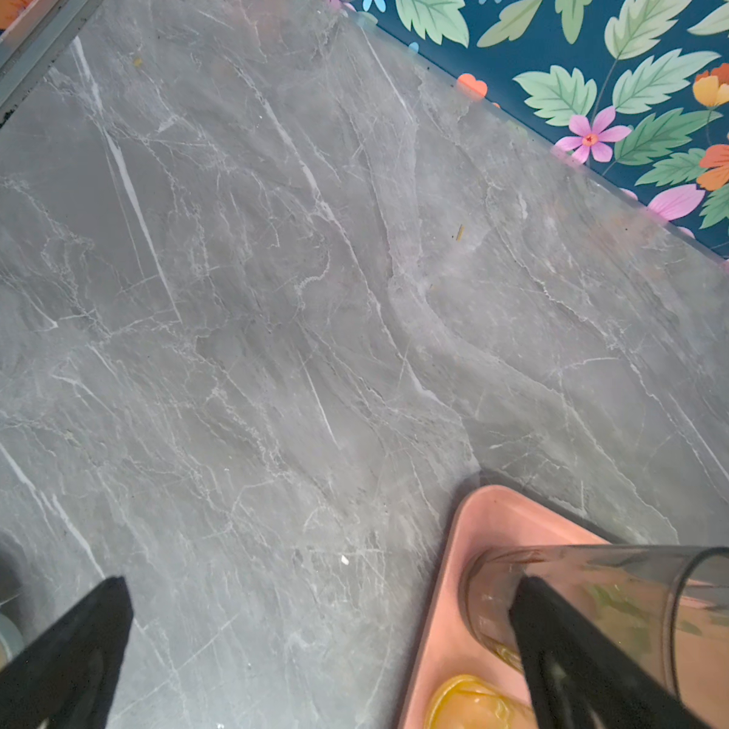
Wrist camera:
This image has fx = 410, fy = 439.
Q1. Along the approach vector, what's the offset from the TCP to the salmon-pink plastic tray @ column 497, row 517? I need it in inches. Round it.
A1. Approx. 6 inches

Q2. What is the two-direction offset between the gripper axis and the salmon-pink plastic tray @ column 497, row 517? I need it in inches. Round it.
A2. 5 inches to the right, 5 inches down

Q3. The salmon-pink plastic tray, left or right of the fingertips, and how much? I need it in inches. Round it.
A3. 5 inches to the right

